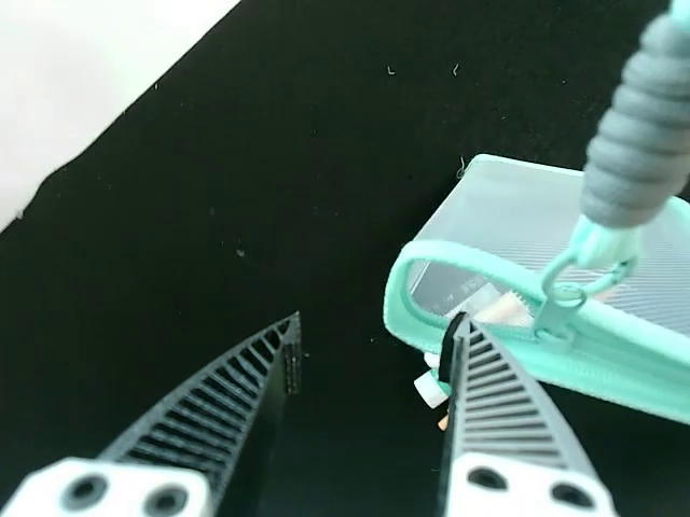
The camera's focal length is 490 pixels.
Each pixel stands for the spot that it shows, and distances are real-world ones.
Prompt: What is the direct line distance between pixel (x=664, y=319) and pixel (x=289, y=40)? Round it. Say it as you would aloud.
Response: Thirty-two centimetres.

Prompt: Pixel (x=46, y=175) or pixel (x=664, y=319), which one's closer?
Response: Pixel (x=664, y=319).

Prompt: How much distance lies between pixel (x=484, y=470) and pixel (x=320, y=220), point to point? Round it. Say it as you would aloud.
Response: Twenty-seven centimetres.

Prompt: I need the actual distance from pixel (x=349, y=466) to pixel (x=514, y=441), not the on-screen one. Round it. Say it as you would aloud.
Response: Twenty-four centimetres.

